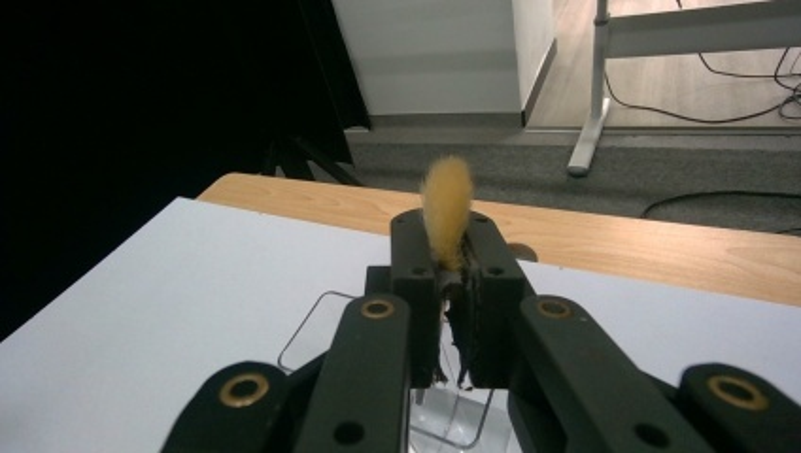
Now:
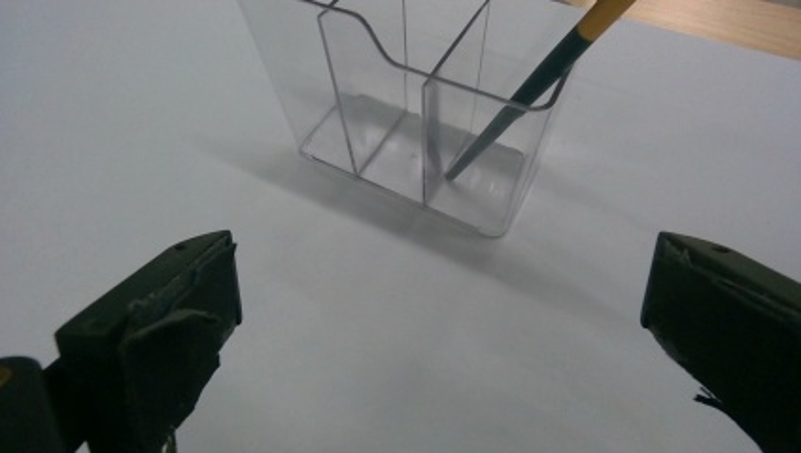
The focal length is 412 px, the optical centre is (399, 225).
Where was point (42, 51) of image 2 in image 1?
[155, 355]
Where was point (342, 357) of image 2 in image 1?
out of view
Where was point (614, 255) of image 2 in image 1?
out of view
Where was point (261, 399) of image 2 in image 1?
out of view
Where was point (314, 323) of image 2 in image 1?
out of view
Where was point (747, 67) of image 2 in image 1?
[665, 300]
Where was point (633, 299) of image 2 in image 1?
out of view
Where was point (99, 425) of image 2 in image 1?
on the gripper
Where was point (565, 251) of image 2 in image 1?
out of view
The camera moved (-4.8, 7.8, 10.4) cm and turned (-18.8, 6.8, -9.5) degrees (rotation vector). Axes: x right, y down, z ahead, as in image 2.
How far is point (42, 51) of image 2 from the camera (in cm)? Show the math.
Same point in image 1: (155, 355)
Lens distortion: small
Without the rotation = (155, 355) rotated by (18.8, -6.8, 9.5) degrees = (85, 173)
Parallax in y = 173 − 51 = 122 px
Pixels from centre = 173 − 225 = -52 px
Depth = (focal length × move down − pixels from centre × move ahead) ÷ parallax = (412 × 7.8 − (-52) × 10.4) ÷ 122 = (3213.6 − (-540.8)) ÷ 122 = 3754.4 ÷ 122 = 30.8 cm
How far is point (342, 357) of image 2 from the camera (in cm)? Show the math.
Same point in image 1: out of view, so can't triangulate
Depth by eye ≈ 18.0 cm
